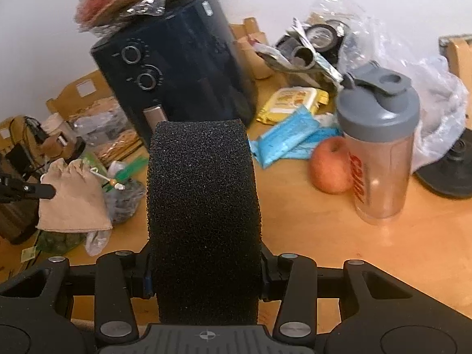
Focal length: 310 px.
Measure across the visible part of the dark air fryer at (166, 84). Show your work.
True size ≈ 23.3 cm
Edge pixels: (122, 107), (235, 50)
Apparent size = √((235 - 122)² + (107 - 50)²) = 127 px
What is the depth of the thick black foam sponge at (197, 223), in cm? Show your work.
True size ≈ 3.9 cm
Edge pixels: (148, 224), (260, 222)
Apparent size = √((260 - 148)² + (224 - 222)²) = 112 px
Depth = focal length × true size / apparent size = 310 × 3.9 / 112 = 10.8 cm
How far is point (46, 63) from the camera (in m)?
0.933
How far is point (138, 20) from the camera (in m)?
0.458
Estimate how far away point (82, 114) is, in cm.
86.4
